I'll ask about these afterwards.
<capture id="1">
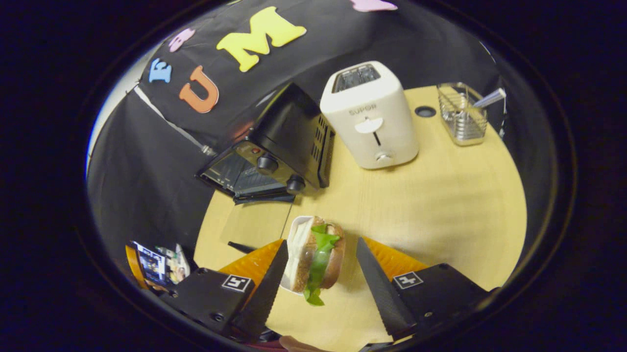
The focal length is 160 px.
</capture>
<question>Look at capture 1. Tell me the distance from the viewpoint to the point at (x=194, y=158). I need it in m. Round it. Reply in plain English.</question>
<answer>The distance between the lens and the point at (x=194, y=158) is 0.77 metres.</answer>
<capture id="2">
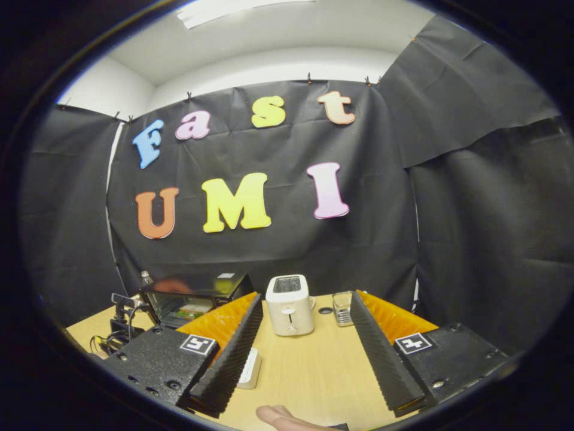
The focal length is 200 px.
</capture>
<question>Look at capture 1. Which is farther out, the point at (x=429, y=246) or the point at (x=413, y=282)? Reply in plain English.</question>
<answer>Seen from the camera, of the point at (x=429, y=246) and the point at (x=413, y=282) the further one is the point at (x=429, y=246).</answer>
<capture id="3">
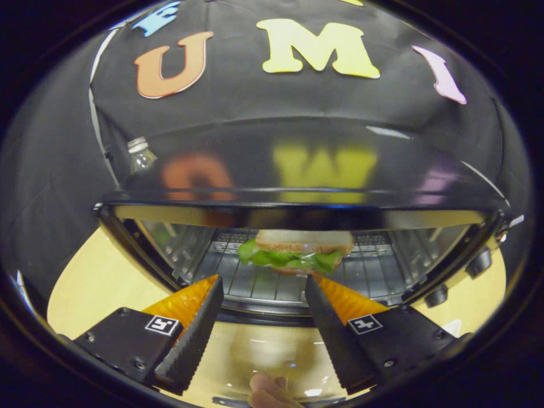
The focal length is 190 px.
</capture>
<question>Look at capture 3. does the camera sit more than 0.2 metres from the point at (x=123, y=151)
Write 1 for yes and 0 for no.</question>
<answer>1</answer>
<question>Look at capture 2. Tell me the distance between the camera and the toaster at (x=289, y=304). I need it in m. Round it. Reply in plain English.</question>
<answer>The depth of the toaster at (x=289, y=304) is 0.49 metres.</answer>
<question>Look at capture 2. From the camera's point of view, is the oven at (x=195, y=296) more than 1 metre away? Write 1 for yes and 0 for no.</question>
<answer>0</answer>
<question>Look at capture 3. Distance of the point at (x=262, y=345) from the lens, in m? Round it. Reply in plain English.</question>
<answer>The camera is separated from the point at (x=262, y=345) by 0.16 metres.</answer>
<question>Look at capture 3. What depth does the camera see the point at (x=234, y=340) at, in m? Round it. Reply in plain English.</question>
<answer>The point at (x=234, y=340) lies at roughly 0.16 metres from the camera.</answer>
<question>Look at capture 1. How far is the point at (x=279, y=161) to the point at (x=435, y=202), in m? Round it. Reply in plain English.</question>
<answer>distance from the point at (x=279, y=161) to the point at (x=435, y=202) is roughly 0.27 metres</answer>
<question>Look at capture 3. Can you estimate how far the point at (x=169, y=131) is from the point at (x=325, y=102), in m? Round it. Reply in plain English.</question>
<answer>As the crow flies, the point at (x=325, y=102) to the point at (x=169, y=131) is 0.47 metres.</answer>
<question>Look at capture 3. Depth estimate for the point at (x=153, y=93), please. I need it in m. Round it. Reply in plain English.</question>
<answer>Measured from the camera, the point at (x=153, y=93) is 0.39 metres away.</answer>
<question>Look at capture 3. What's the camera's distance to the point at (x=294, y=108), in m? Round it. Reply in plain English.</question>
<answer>From the lens, the point at (x=294, y=108) is about 0.43 metres away.</answer>
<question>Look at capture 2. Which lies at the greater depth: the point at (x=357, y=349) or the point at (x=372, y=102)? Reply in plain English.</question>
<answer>Checking the point at (x=357, y=349) against the point at (x=372, y=102), the farther from the camera turns out to be the point at (x=372, y=102).</answer>
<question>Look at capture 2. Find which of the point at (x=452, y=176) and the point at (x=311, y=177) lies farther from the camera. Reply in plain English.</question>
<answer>Checking the point at (x=452, y=176) against the point at (x=311, y=177), the farther from the camera turns out to be the point at (x=311, y=177).</answer>
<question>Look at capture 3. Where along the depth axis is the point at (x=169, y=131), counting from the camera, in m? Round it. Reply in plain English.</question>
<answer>By my estimate, the point at (x=169, y=131) is 0.46 metres from the camera.</answer>
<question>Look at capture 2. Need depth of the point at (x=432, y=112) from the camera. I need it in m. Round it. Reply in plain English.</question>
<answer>Measured from the camera, the point at (x=432, y=112) is 0.51 metres away.</answer>
